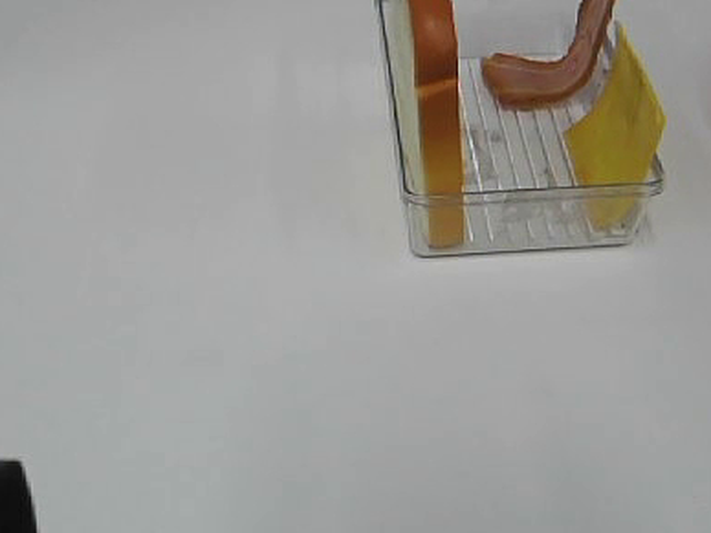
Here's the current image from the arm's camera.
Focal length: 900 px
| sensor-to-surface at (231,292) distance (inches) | 18.5 |
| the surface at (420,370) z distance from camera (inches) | 17.1 |
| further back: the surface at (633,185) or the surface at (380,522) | surface at (633,185) |
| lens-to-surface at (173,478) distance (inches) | 15.8 |
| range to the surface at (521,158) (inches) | 21.0 |
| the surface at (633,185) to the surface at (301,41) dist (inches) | 10.3 |
